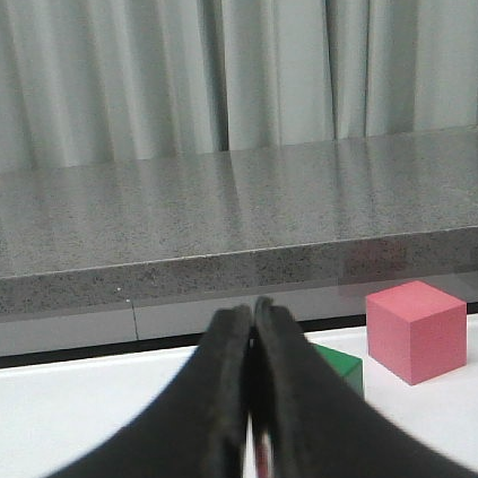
Input: the pink cube at pixel (416, 322) how wide
Roughly is fine.
Output: Something like 8 cm.
Input: How far from the camera would you say the pink cube at pixel (416, 322) is? Roughly is fine.
Output: Close to 45 cm.
